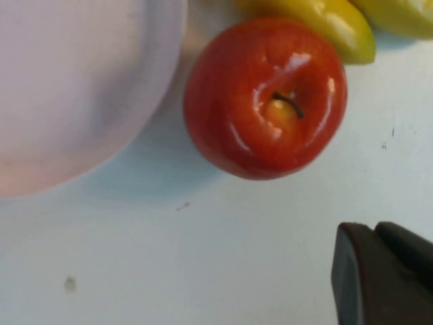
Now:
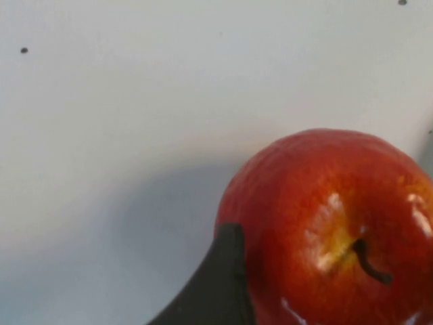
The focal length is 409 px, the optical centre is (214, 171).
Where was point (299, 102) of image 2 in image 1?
out of view
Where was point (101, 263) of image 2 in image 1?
out of view
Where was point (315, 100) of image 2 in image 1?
out of view
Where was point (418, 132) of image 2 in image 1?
out of view
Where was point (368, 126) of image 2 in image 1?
out of view
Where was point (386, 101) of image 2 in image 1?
out of view
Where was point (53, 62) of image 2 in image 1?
out of view
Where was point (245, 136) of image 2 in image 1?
out of view
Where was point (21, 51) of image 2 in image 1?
out of view
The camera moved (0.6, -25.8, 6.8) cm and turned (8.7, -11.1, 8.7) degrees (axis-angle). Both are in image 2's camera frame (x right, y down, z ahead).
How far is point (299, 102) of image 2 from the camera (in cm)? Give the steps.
In image 1: out of view, so can't triangulate
Estimated depth ≈ 20.1 cm
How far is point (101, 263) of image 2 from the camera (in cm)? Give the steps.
In image 1: out of view, so can't triangulate
Estimated depth ≈ 18.7 cm
